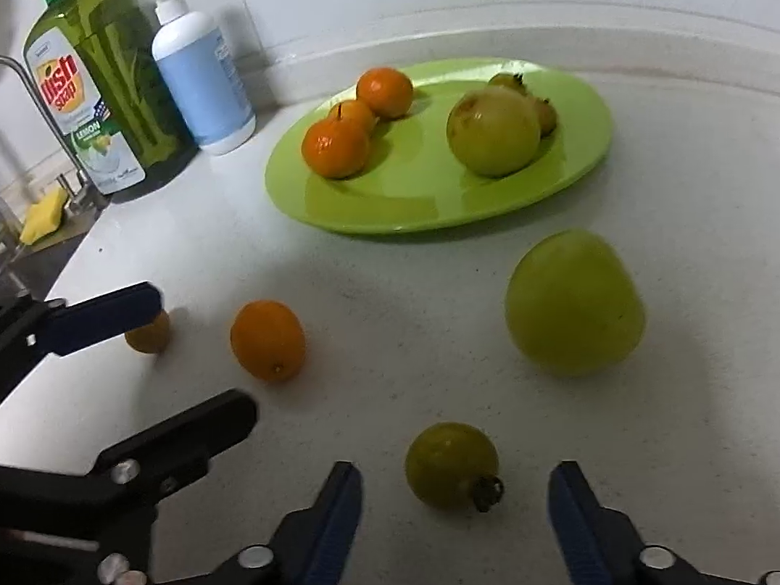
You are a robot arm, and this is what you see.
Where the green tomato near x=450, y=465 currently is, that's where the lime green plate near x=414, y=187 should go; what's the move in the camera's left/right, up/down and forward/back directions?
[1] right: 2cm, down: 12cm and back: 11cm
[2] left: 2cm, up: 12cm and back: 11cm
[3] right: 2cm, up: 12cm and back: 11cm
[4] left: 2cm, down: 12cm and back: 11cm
[1] right: 2cm, down: 12cm and back: 11cm
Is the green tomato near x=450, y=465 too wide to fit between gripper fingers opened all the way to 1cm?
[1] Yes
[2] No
[1] Yes
